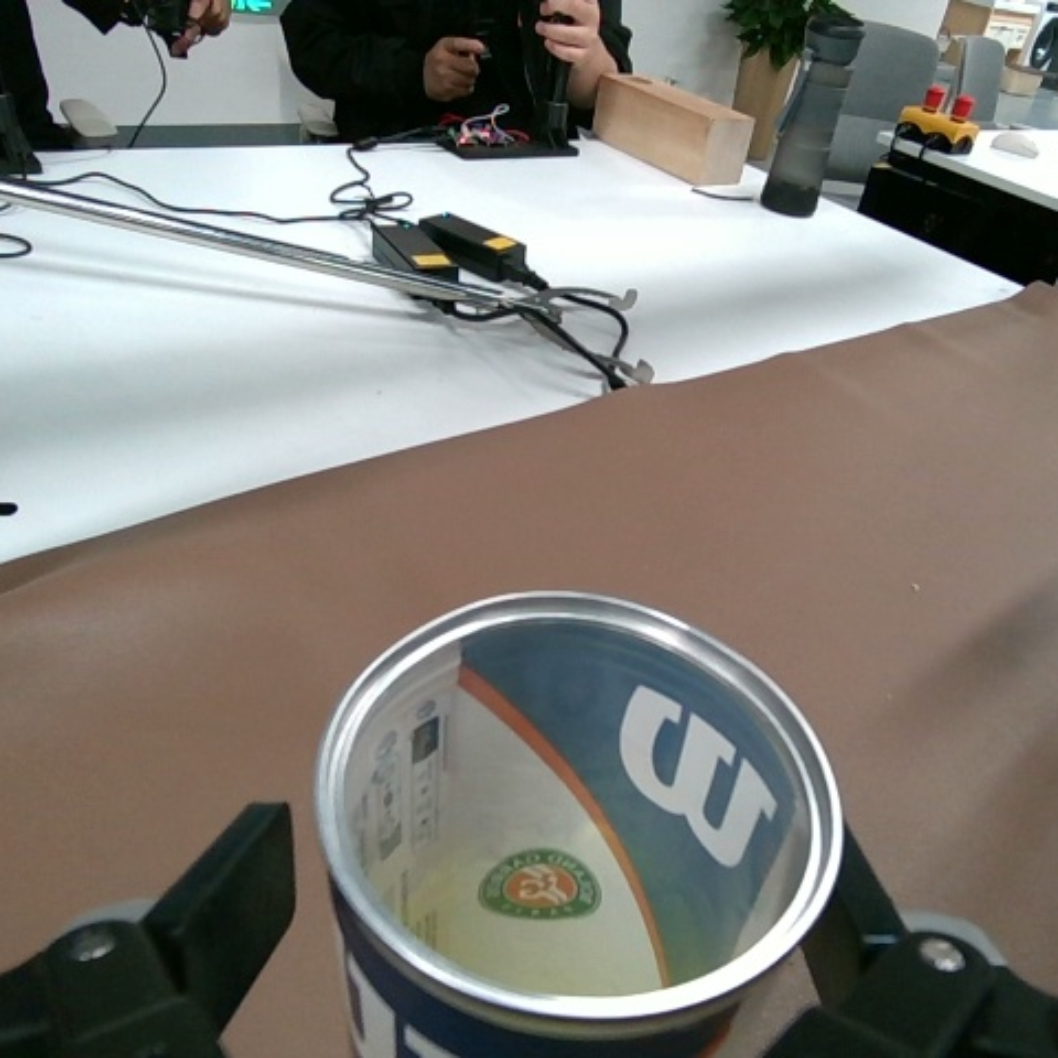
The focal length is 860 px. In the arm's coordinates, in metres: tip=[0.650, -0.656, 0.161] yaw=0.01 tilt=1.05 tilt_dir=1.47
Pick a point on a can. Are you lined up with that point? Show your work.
Can: pixel (580, 814)
Spot straight below the gripper: (540, 885)
Gap right in the picture: about 0.006 m
Gap up in the picture: about 0.008 m
Picture right, in the arm's axes = (cos(yaw), sin(yaw)) = (cos(0.01), sin(0.01)) = (1.000, 0.010)
Picture up, in the arm's axes = (-sin(yaw), cos(yaw)) = (-0.010, 1.000)
Move = gap right * picture right + gap up * picture up = 0.006 * (1.000, 0.010) + 0.008 * (-0.010, 1.000) = (0.006, 0.008) m
Goal = tip + move = (0.650, -0.656) + (0.006, 0.008) = (0.656, -0.648) m
Length of the move = sqrt(0.006^2 + 0.008^2) = 0.010 m
Lined up (within 0.02 m)? 0.010 < 0.02, so yes
